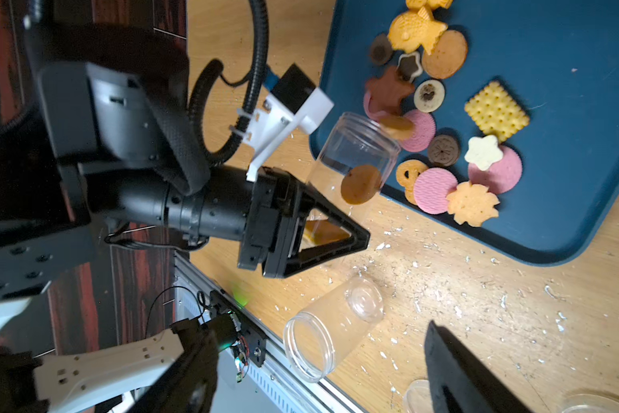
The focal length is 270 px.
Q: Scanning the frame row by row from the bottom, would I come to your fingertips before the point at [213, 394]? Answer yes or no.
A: No.
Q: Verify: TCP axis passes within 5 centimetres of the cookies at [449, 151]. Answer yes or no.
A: No.
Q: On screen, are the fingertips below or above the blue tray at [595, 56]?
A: Below.
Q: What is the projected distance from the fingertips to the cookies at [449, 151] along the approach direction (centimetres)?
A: 19.4 centimetres.
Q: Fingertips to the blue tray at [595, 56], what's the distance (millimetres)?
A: 275 millimetres.
